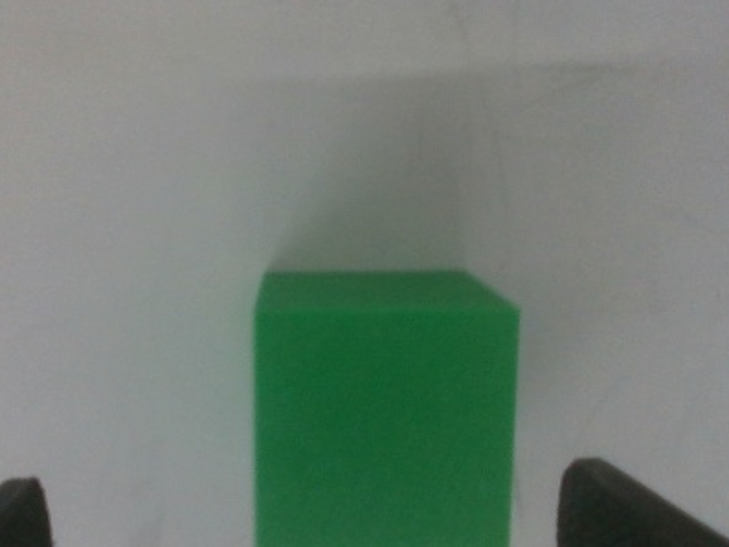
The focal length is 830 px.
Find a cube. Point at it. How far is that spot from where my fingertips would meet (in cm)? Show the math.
Where the fingertips would meet: at (311, 540), depth ~ 11.9 cm
Cube: at (382, 415), depth ~ 15.4 cm
Ahead = object depth - fingertip depth = 15.4 - 11.9 = 3.5 cm
Right of the fingertips ~ 1.4 cm
Down from the fingertips ~ -1.4 cm
Distance = sqrt(ahead**2 + right**2 + down**2) = sqrt(3.5**2 + 1.4**2 + (-1.4)**2) = 4.0 cm
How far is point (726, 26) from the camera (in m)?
0.190
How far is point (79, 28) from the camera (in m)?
0.188
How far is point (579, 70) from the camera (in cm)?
19.0
